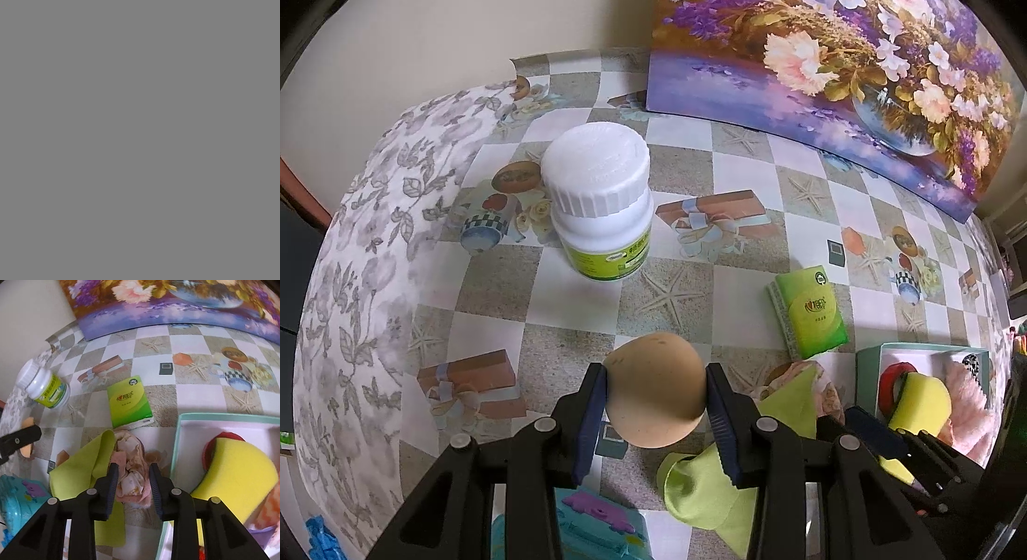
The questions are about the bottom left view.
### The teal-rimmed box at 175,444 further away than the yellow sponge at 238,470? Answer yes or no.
yes

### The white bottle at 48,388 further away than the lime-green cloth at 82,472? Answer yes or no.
yes

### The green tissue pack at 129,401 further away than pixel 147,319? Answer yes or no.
no

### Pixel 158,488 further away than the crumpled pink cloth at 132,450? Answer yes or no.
no

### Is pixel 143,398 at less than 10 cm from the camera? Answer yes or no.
no

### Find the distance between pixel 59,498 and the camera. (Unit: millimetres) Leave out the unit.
126

